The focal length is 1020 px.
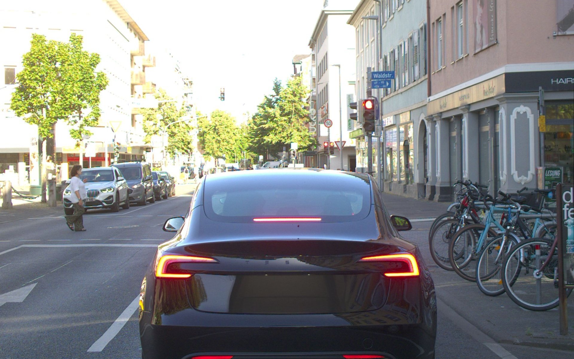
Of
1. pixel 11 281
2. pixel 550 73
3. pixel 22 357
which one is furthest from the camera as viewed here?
pixel 550 73

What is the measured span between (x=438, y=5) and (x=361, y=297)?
3479cm

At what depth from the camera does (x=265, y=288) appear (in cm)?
576

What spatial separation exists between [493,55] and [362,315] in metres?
25.3

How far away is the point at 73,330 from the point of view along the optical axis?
9336 millimetres

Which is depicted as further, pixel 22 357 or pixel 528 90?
pixel 528 90

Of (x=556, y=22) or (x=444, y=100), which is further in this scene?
(x=444, y=100)

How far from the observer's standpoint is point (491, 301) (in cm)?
1094

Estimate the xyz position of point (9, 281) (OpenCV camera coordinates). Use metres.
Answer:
(-3.67, 1.39, 13.62)

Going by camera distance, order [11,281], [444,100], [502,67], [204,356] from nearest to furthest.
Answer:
[204,356], [11,281], [502,67], [444,100]

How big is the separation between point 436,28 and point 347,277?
1400 inches

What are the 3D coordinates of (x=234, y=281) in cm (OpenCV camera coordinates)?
(-29, 59, 576)

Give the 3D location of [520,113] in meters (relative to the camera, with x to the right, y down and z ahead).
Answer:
(6.25, -1.63, 27.18)

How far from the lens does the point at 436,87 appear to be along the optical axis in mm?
40054

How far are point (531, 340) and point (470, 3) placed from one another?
26488 millimetres

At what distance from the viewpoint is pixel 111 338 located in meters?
8.92

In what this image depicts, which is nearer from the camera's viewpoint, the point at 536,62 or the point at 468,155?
the point at 536,62

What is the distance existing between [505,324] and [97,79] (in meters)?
44.3

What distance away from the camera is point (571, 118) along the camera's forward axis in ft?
106

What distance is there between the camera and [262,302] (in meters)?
5.73

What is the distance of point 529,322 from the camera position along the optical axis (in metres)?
9.58

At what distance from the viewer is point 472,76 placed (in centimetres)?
3314

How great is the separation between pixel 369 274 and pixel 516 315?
4.75 metres
